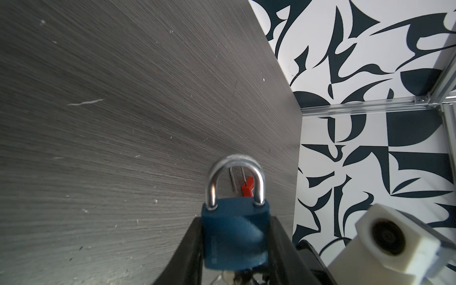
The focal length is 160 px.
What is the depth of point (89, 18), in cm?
13.8
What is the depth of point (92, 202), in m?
0.138
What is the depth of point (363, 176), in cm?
59.0
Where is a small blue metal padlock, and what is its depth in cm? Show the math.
Position in the image: (235, 219)
Edges: (201, 211), (269, 213)
Size in pixels = √((269 - 201)² + (213 - 211)²) = 68 px
Actual size ≈ 3.6 cm
Depth = focal length · actual size / size in pixels = 160 · 3.6 / 68 = 8.5 cm
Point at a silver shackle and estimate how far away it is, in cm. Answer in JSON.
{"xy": [231, 160], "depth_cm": 8.2}
